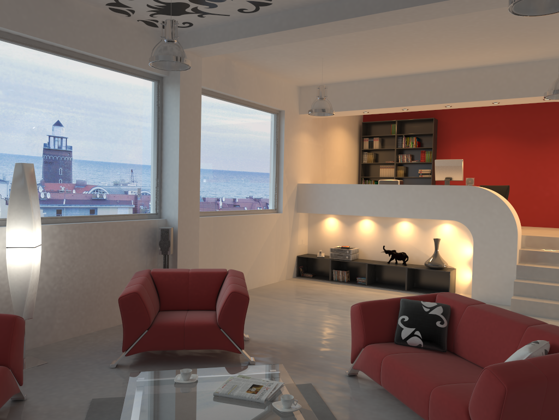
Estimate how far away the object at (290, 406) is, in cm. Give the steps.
Opposite edges: (272, 404), (300, 404)
Physical size ≈ 17.0 cm
Size in the image = 300 − 272 = 28 px
Focal length ≈ 480 px
Distance = focal length × physical size ÷ size in the image = 480 × 17.0 ÷ 28 = 291.4 cm
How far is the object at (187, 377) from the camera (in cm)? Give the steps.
Opposite edges: (174, 378), (197, 378)
Physical size ≈ 15.7 cm
Size in the image = 197 − 174 = 23 px
Distance = focal length × physical size ÷ size in the image = 480 × 15.7 ÷ 23 = 327.7 cm
